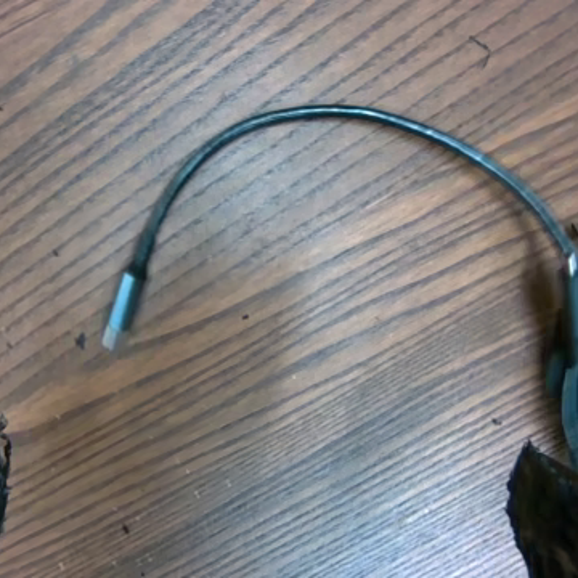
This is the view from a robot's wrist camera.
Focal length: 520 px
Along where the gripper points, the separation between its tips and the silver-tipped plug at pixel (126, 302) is 4.1 in.
